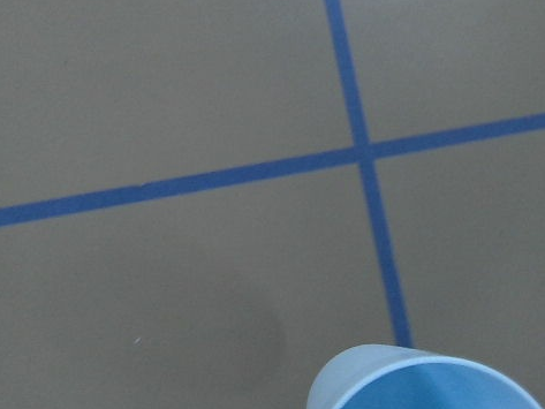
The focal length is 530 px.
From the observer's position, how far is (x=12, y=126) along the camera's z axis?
302 mm

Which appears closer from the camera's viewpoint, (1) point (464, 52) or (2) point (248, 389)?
(2) point (248, 389)

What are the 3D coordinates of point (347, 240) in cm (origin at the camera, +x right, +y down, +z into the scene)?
(4.4, 2.1, 31.4)

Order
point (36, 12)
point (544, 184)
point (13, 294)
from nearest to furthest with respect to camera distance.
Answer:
1. point (13, 294)
2. point (36, 12)
3. point (544, 184)

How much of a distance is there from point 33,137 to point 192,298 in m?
0.13

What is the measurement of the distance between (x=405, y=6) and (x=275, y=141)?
0.404 ft

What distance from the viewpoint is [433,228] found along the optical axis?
31.9 cm

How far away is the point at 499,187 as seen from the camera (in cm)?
32.8

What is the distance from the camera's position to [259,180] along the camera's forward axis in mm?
314

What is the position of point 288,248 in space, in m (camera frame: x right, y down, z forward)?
(0.009, 0.025, 0.310)

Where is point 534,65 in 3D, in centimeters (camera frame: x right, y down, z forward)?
(17.1, -9.1, 34.9)

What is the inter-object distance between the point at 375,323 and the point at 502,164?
0.13m

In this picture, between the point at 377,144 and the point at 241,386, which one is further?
the point at 377,144

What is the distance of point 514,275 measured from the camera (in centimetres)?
32.2

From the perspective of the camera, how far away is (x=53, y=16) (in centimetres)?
31.4

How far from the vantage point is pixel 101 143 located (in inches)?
12.08

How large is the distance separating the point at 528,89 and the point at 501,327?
0.15 m

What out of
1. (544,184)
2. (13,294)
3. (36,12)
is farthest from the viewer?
(544,184)

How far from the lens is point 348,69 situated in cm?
32.9

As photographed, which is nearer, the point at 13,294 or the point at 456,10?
the point at 13,294

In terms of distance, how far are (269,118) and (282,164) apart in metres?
0.03

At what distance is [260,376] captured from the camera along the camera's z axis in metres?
0.30

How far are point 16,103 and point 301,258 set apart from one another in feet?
0.61
